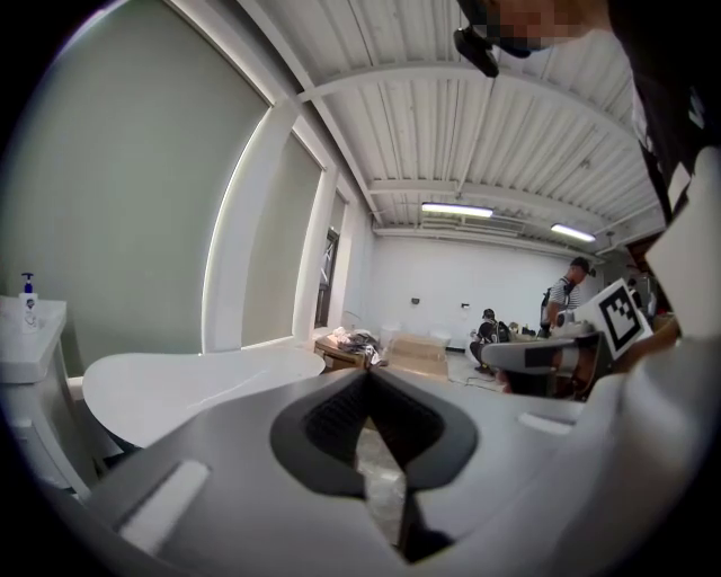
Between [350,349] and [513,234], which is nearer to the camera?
[350,349]

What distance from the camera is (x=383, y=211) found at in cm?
317.1

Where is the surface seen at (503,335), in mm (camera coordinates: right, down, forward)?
(1998, 686, 1962)

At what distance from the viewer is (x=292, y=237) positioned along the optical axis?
63.32 inches

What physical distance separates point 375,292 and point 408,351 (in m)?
2.487

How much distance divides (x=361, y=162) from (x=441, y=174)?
1148 mm

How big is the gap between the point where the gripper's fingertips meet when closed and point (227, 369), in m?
1.219

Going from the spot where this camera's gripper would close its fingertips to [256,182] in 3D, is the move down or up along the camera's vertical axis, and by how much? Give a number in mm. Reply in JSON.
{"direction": "up", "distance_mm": 805}

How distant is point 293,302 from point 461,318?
3259mm

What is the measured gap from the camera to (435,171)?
2.015m

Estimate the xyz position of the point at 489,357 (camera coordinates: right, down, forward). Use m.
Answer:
(0.144, 0.080, 0.158)

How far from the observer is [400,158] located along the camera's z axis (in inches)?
75.15

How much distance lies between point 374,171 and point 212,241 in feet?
7.619

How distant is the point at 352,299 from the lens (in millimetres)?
2854

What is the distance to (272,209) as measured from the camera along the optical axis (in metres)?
1.296

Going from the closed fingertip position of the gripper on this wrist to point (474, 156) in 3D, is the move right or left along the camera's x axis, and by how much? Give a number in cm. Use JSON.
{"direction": "right", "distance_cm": 136.6}

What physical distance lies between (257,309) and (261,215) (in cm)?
79.1

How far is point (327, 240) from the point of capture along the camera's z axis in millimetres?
2572

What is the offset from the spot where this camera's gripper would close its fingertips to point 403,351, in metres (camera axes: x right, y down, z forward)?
(0.357, 0.518, 1.327)

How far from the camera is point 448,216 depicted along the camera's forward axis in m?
3.108

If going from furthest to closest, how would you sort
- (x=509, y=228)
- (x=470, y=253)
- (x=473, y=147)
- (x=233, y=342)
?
(x=470, y=253)
(x=509, y=228)
(x=473, y=147)
(x=233, y=342)

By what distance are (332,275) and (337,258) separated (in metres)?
0.276

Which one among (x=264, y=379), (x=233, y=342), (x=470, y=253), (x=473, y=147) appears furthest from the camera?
(x=470, y=253)

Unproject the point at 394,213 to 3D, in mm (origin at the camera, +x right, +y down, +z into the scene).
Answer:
(683, -1590, 3431)

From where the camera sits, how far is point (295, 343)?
5.378ft

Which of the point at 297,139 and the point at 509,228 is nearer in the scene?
the point at 297,139

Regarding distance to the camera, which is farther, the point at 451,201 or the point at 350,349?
the point at 451,201
